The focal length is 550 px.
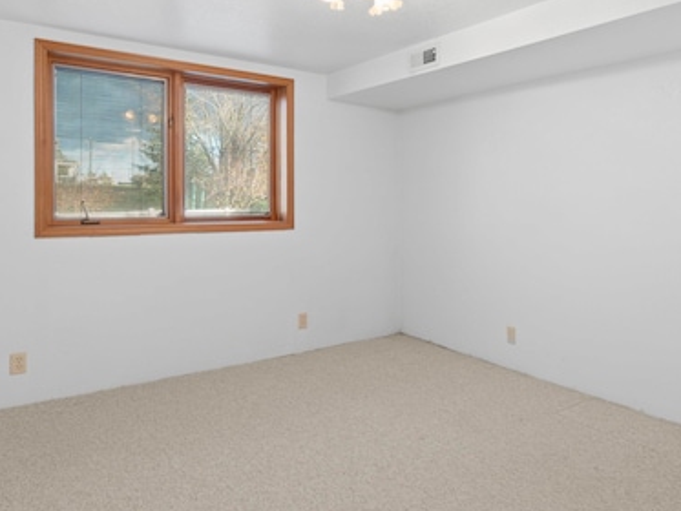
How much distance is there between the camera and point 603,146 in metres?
3.08

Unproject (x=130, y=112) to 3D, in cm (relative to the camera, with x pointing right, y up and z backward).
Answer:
(-138, 98, -392)

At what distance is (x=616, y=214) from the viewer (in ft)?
9.98

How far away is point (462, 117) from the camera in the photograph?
4.10 meters

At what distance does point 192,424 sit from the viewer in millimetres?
3173

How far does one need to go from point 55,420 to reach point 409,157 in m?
3.02

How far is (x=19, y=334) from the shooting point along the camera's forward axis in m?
3.55

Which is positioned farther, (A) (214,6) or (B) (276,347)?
(B) (276,347)

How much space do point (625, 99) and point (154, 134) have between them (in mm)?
3109

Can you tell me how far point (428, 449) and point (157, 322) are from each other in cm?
208

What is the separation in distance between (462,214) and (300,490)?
245 centimetres

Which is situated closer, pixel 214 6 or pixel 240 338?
pixel 214 6

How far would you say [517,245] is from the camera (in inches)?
147

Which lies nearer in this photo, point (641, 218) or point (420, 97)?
point (641, 218)

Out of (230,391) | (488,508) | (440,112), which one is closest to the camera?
(488,508)

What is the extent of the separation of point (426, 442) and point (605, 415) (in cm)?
105

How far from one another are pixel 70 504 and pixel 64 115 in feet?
7.70

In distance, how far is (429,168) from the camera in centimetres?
448

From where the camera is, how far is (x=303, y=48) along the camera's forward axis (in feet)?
12.0

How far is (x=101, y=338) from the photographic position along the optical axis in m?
3.77

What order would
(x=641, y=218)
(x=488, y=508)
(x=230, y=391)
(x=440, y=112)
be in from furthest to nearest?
(x=440, y=112) > (x=230, y=391) > (x=641, y=218) > (x=488, y=508)

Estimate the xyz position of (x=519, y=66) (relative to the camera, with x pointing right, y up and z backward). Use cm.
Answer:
(109, 115, -313)

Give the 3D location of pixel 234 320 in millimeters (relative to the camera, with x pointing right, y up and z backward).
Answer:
(-725, -449, -4196)
